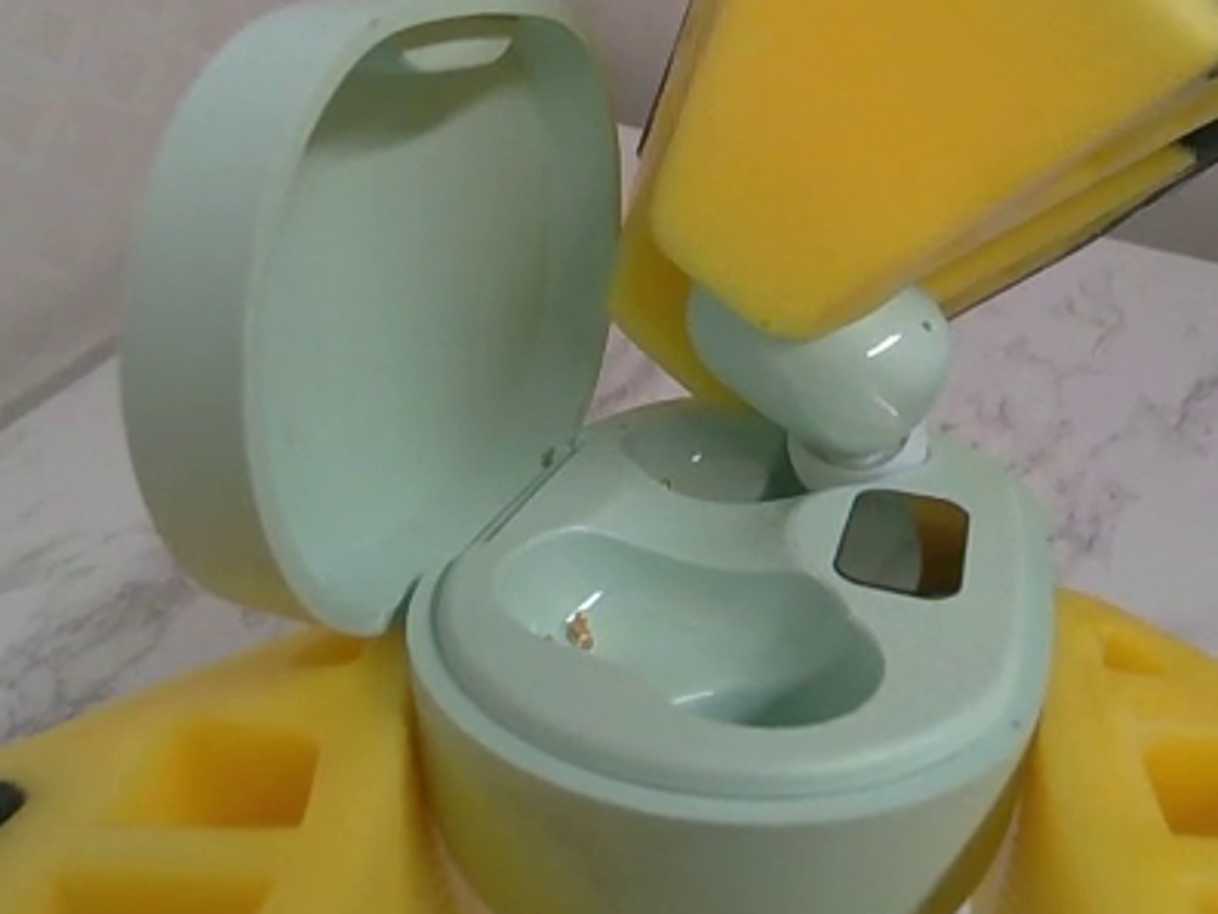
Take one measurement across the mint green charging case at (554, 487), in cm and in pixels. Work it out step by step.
Physical size ~ 5.9 cm
Endpoints: (186, 101), (955, 907)
Size in the image = sqrt((955 - 186)**2 + (907 - 101)**2) = 1114 px
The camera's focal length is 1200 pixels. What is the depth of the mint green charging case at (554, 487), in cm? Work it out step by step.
Distance from the camera = focal length * physical size / size in the image = 1200 * 5.9 / 1114 = 6.4 cm
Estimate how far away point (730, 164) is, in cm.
8.2
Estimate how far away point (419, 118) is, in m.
0.09
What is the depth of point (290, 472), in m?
0.07
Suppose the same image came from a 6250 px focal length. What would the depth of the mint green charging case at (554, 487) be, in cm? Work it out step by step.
Distance from the camera = focal length * physical size / size in the image = 6250 * 5.9 / 1114 = 33.1 cm
